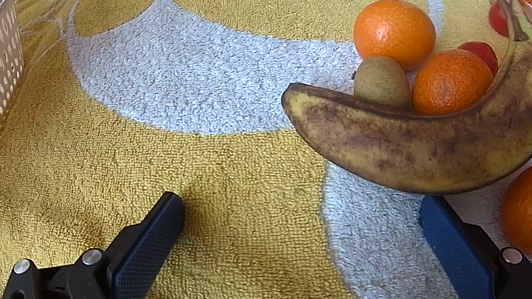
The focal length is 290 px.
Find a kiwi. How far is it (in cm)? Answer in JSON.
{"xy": [379, 76], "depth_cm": 11.8}
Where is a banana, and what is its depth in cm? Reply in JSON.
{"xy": [463, 150], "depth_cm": 8.4}
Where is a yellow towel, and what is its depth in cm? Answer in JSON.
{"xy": [301, 293], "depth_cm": 8.8}
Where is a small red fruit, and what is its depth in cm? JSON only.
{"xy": [479, 48], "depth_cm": 12.7}
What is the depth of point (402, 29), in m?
0.13
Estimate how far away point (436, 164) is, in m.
0.09
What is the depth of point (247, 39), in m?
0.16
